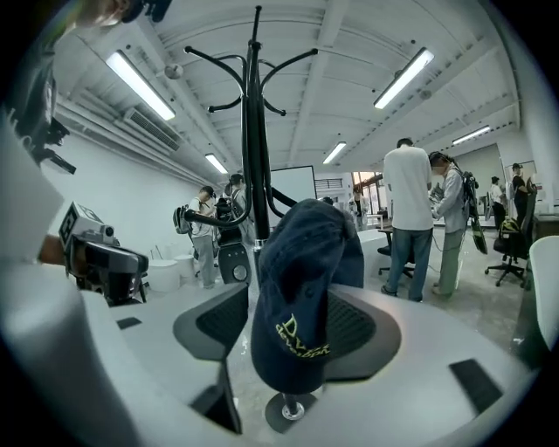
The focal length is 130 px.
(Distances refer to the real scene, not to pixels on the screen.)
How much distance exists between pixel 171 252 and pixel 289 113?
3.769 meters

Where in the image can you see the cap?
(302,288)

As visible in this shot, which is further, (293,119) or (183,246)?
(183,246)

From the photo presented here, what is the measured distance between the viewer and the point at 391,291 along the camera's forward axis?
1.127 meters

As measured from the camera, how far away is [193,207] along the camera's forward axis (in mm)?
1741

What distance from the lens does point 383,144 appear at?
9.956ft

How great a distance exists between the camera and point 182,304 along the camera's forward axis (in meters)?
1.413

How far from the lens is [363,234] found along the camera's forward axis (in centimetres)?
214.3

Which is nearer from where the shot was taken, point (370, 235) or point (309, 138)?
point (370, 235)

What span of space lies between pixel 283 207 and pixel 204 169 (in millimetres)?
3540

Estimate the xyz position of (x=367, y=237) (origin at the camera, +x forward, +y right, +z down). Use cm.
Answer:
(187.0, 137.5, 27.5)

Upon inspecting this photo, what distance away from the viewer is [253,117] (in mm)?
257

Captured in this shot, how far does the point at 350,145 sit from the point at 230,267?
424.8cm

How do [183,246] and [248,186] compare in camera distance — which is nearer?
[248,186]

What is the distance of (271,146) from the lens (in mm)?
3194

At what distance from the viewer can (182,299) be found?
5.016ft

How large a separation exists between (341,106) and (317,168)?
2507mm

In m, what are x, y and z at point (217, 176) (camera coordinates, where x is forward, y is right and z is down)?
(4.438, -2.337, -1.614)
